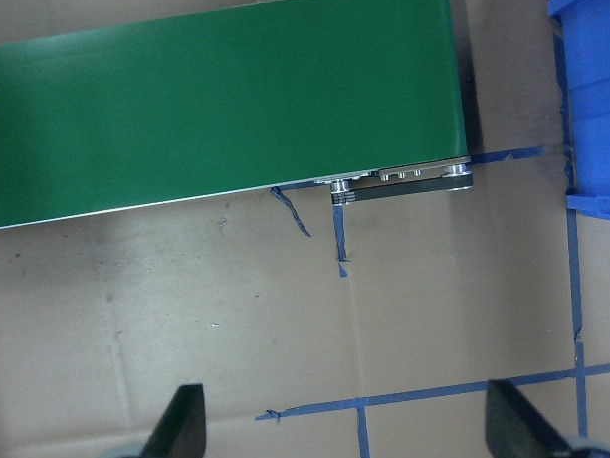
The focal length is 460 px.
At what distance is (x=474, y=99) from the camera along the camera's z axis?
460 millimetres

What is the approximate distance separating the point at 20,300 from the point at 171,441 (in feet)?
1.478

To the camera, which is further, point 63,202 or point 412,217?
point 412,217

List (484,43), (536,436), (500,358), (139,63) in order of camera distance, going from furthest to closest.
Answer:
(500,358) > (484,43) > (139,63) > (536,436)

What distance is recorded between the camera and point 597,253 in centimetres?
47.9

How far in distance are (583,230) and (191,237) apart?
0.405 m

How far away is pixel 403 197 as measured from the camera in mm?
471

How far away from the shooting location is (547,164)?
46.9 centimetres

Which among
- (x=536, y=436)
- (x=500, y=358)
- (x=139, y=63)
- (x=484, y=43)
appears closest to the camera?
(x=536, y=436)

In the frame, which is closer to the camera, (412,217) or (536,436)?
(536,436)

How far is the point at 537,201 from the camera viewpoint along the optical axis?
0.473 meters

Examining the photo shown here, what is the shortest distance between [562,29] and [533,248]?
0.712ft

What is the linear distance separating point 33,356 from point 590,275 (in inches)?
23.24

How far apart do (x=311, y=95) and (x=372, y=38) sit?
0.226 feet

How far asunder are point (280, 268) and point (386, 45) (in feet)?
0.770

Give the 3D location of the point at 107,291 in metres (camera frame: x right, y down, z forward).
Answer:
(-0.203, 0.064, 0.479)

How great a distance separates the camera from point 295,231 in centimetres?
47.4

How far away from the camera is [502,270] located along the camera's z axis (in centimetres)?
48.1

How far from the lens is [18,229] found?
0.471 metres

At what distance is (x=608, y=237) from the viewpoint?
1.566 feet

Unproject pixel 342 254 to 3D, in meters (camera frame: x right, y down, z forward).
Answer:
(0.039, 0.026, 0.477)

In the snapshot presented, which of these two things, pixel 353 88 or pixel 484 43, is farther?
pixel 484 43

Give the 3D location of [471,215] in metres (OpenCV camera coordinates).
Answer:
(0.171, -0.014, 0.474)
